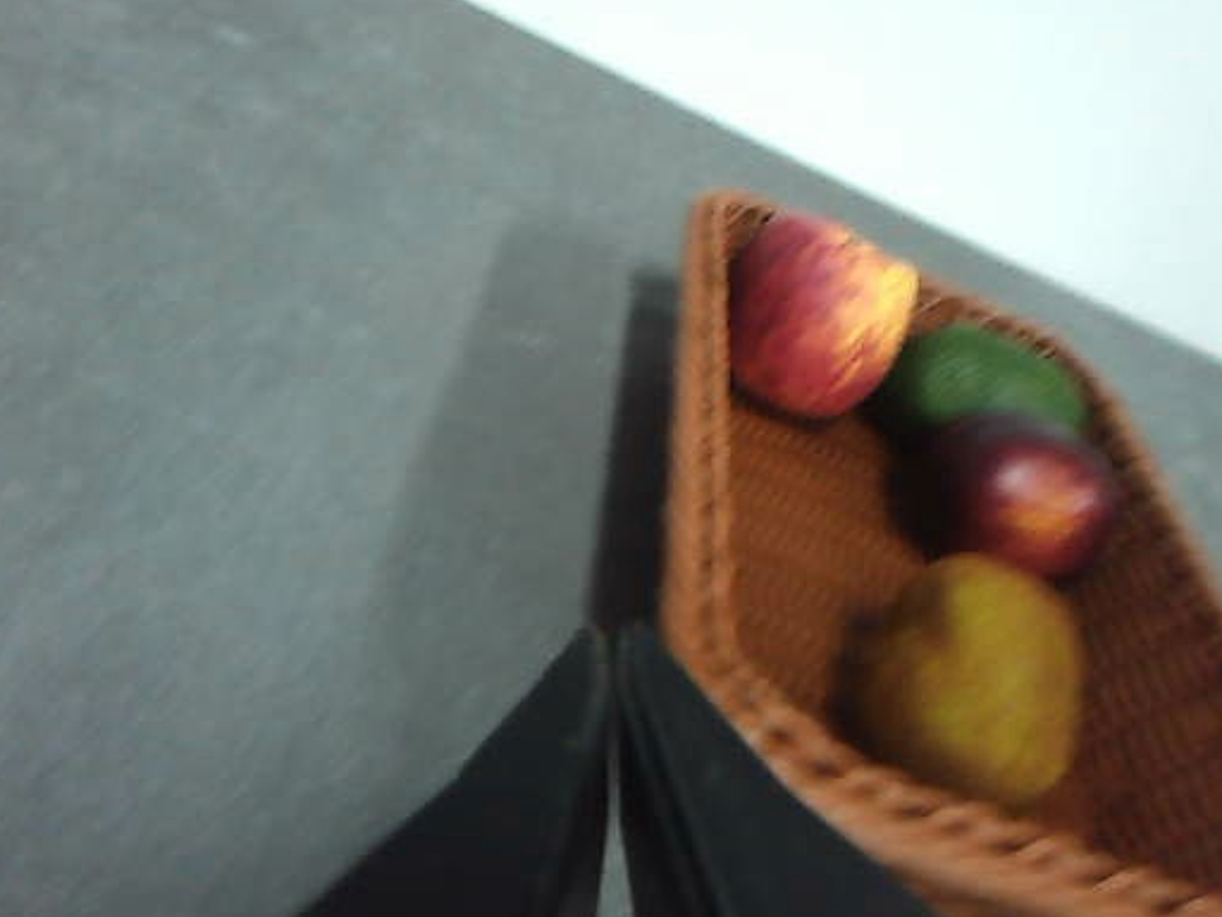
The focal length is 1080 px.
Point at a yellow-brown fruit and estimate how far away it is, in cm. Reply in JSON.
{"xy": [977, 674], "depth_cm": 27.3}
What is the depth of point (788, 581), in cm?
34.2
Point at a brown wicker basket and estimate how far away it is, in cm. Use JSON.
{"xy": [788, 543], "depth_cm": 36.0}
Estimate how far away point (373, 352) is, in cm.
35.8
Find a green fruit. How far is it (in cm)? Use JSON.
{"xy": [984, 380], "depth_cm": 41.3}
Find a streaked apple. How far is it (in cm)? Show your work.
Pixel: (817, 314)
Opposite edges: (765, 401), (855, 236)
Apparent size = sqrt((855 - 765)^2 + (401 - 236)^2) = 188 px
Real size: about 6.9 cm
Depth = focal length * real size / apparent size = 1080 * 6.9 / 188 = 39.6 cm
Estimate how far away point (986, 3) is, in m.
0.684
